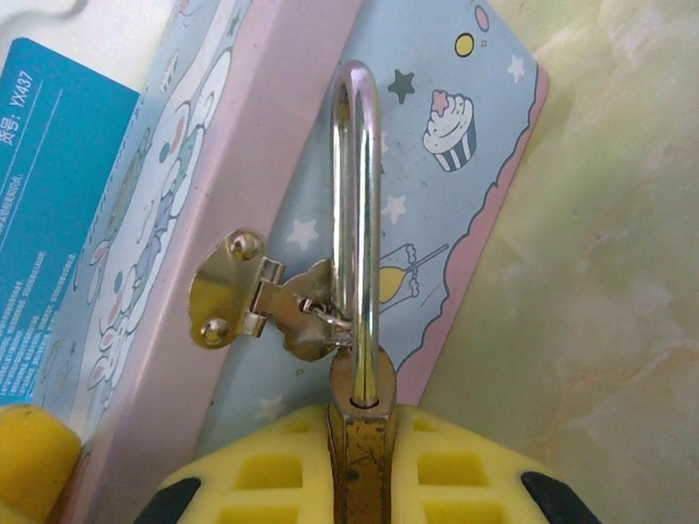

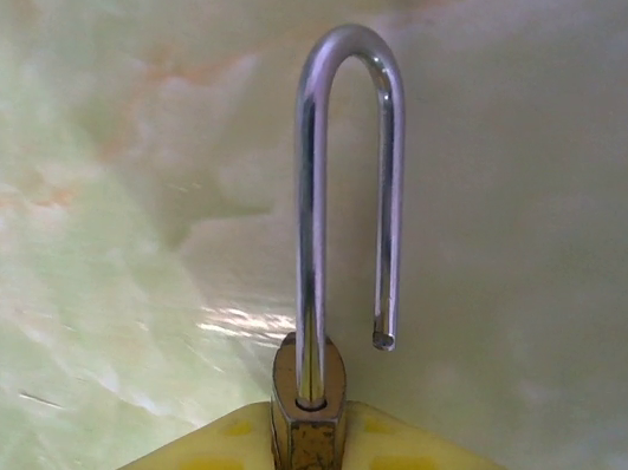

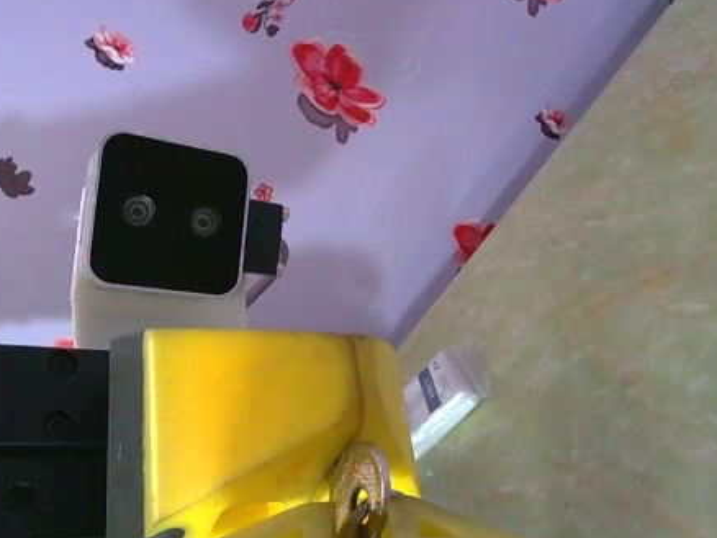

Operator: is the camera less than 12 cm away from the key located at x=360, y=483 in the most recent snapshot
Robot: yes
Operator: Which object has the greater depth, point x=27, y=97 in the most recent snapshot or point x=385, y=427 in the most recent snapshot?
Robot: point x=27, y=97 in the most recent snapshot
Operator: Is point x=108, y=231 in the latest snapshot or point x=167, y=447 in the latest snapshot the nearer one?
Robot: point x=167, y=447 in the latest snapshot
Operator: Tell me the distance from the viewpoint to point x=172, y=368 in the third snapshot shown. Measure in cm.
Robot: 9.9
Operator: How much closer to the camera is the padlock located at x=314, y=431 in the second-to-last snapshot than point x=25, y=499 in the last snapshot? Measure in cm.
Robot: 6.1
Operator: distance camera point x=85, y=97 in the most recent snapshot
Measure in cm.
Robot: 63.9
